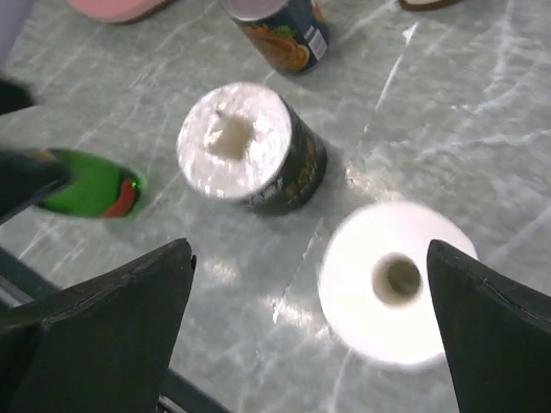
To grab the dark can at (299, 165), do I steer left or right?
I'd say left.
Tell me the distance between the camera and the dark can at (299, 165).
Around 34.5 centimetres.
